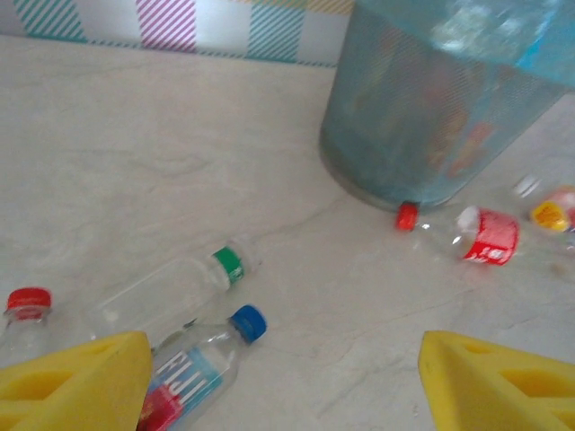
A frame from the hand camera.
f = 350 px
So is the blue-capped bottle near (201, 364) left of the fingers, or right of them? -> Left
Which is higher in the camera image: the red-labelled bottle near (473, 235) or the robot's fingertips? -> The red-labelled bottle near (473, 235)
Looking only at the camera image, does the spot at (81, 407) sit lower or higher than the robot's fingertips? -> Lower
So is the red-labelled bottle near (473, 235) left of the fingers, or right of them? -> Right
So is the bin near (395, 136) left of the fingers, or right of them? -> Right
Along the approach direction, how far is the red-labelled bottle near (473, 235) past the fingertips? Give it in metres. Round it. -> 0.28 metres
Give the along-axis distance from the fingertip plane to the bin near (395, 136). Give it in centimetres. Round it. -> 30 centimetres
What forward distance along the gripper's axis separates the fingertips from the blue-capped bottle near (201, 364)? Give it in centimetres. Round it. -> 12 centimetres
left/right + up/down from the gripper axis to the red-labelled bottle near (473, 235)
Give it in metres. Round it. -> Right 0.22 metres, down 0.12 metres
